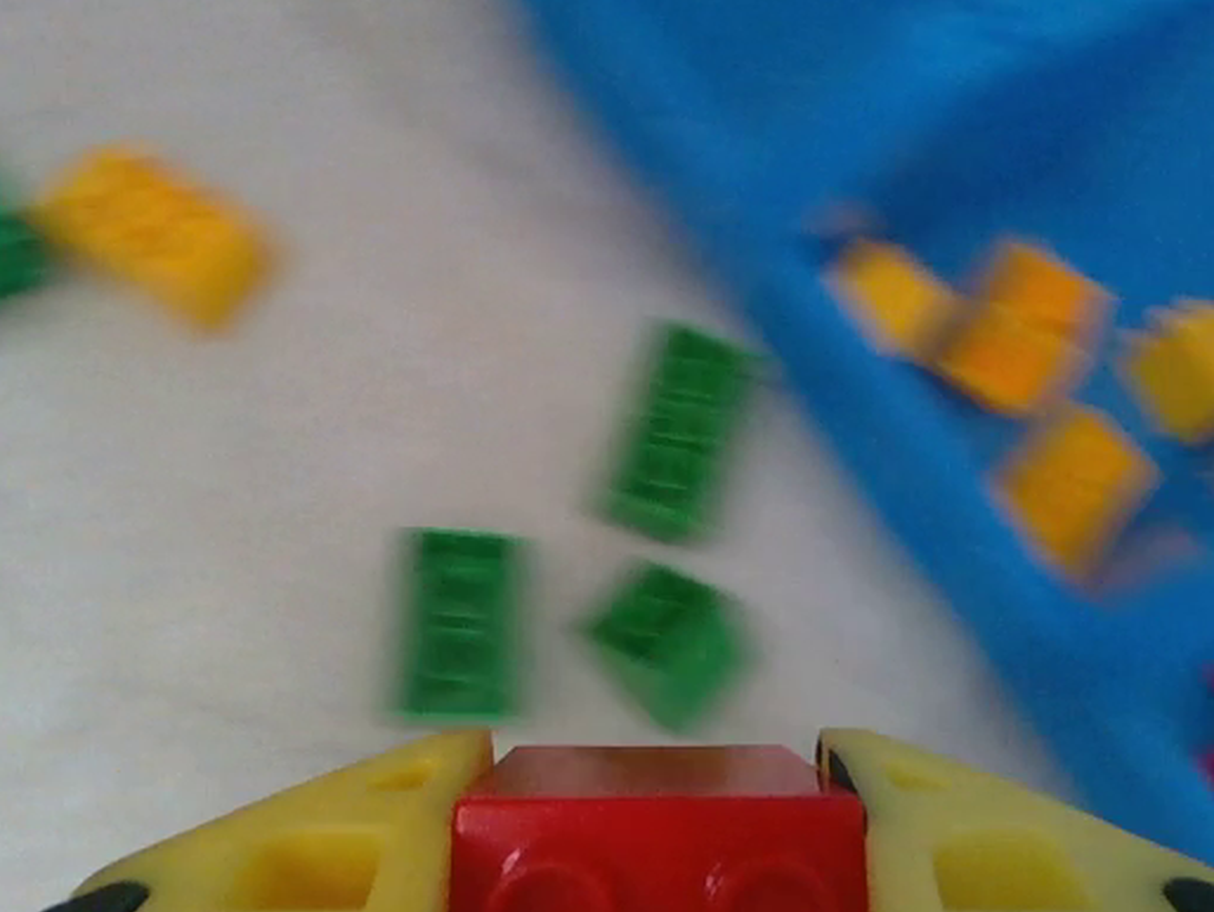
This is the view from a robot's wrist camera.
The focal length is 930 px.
If this image loads line by line from the top down, which of the green brick at <667, 634> or the yellow lego at <133, 218> appears on screen first? The yellow lego
If the green brick at <667, 634> tows the yellow lego at <133, 218> behind it, which way is the pair heading in the image, left or right? Right
After mirroring the image top-to-bottom, is the yellow lego at <133, 218> on the left or right side? Left
If objects were handed over in order from the top of the image to the bottom, which of the green brick at <667, 634> or the yellow lego at <133, 218> would be handed over last? The green brick
